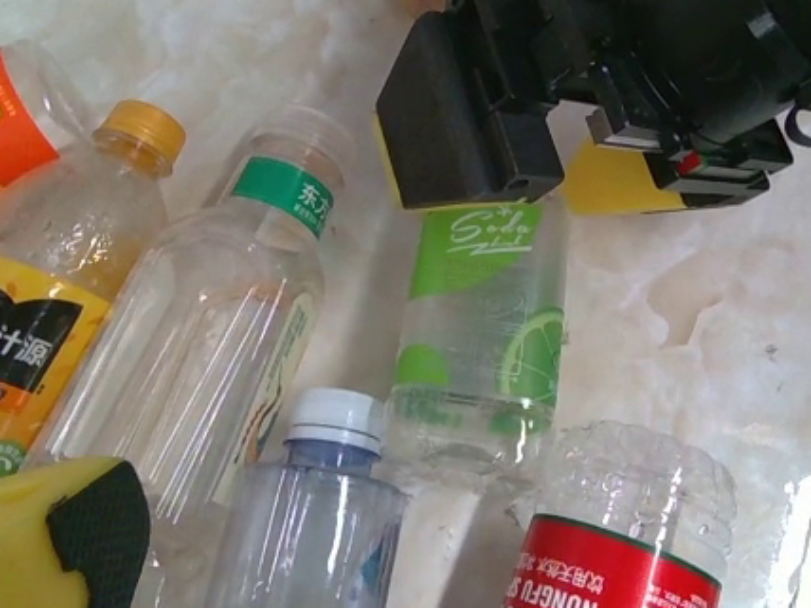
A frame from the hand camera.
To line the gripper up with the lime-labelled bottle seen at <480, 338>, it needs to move 1 centimeter to the left.
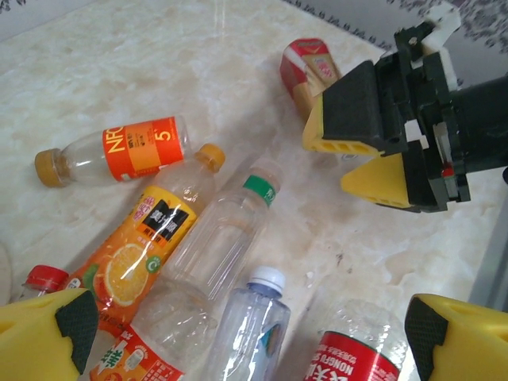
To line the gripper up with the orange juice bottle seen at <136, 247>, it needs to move 10 centimeters to the left.
